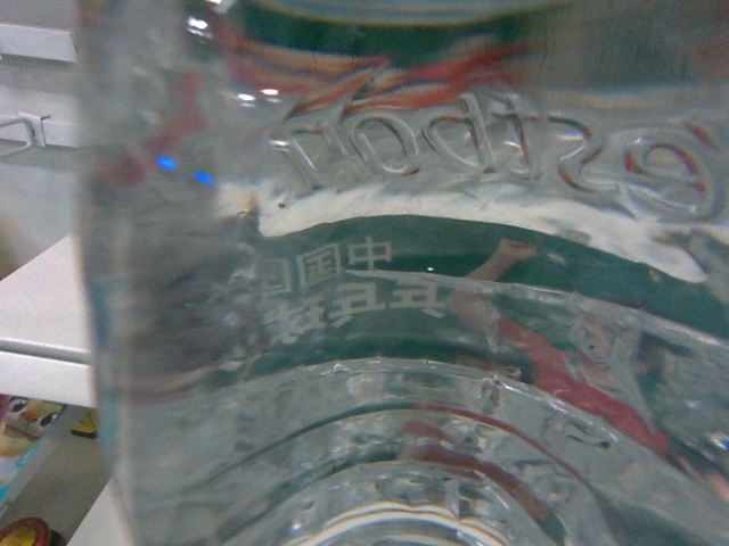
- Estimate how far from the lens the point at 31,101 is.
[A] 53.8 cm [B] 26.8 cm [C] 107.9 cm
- [A]
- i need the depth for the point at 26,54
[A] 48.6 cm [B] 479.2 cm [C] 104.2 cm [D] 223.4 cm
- [A]
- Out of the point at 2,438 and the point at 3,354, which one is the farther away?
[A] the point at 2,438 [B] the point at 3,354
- [A]
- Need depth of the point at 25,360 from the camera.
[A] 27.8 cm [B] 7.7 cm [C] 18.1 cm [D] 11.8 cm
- [A]
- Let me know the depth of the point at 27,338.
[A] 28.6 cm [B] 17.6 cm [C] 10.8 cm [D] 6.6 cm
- [A]
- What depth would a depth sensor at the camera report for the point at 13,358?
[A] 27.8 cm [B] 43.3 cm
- [A]
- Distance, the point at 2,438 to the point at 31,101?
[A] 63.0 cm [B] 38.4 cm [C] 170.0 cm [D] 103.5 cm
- [B]
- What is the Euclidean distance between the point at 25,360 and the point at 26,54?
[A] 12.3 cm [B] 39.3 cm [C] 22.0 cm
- [B]
